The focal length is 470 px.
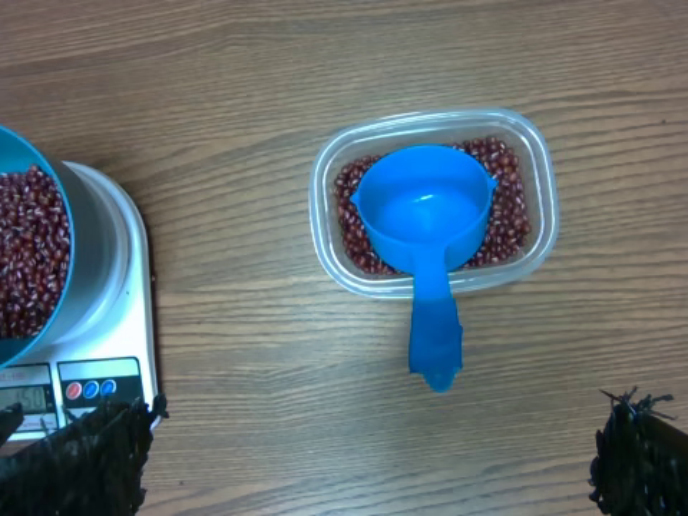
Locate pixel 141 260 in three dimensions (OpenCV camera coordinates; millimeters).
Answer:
(-160, 2, 381)

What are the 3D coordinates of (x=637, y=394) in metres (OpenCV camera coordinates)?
(0.229, 0.107, 0.344)

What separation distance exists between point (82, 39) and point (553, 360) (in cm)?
48.3

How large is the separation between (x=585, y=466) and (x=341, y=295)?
233 millimetres

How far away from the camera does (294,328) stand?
38.4cm

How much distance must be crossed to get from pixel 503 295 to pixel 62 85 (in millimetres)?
418

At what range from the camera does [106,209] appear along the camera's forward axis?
363 mm

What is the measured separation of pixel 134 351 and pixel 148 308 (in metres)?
0.035

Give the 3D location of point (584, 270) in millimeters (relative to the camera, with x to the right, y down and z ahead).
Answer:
(190, 10, 354)

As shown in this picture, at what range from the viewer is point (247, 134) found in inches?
15.61

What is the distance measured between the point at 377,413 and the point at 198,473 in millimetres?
156

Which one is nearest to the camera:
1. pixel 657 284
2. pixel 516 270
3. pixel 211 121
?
pixel 516 270

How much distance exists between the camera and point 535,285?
14.13 inches

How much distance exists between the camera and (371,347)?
0.375m

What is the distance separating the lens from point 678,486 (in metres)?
0.069

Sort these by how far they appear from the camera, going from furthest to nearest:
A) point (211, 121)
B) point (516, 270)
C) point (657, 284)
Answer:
point (211, 121) > point (657, 284) > point (516, 270)

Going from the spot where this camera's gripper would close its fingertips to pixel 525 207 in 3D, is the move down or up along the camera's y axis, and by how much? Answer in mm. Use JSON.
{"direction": "up", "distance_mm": 70}

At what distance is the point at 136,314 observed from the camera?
0.379m

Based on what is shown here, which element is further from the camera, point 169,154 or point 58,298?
point 169,154

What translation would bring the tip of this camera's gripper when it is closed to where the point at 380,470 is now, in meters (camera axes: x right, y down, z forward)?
(0.023, 0.136, 0.275)

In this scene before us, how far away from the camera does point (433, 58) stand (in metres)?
0.378

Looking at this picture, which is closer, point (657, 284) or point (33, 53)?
point (657, 284)

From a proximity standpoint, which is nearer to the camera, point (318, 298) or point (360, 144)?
point (360, 144)

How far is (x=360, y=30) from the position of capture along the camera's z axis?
387 mm

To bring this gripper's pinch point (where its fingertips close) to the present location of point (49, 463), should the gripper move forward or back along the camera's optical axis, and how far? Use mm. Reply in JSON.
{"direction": "back", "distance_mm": 25}

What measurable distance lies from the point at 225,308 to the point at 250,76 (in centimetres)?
19.6

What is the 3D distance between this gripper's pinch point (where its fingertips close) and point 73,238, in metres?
0.271
